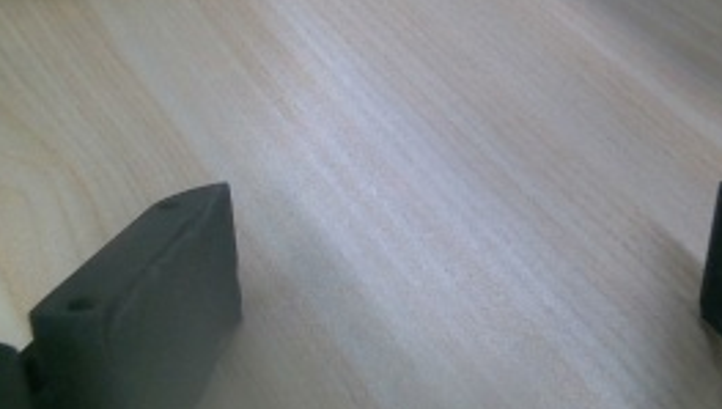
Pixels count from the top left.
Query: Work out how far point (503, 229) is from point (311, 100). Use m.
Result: 0.048 m.
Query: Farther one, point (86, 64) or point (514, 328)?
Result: Point (86, 64).
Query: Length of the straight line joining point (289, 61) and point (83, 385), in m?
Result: 0.084 m.
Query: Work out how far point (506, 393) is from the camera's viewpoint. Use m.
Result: 0.095 m.
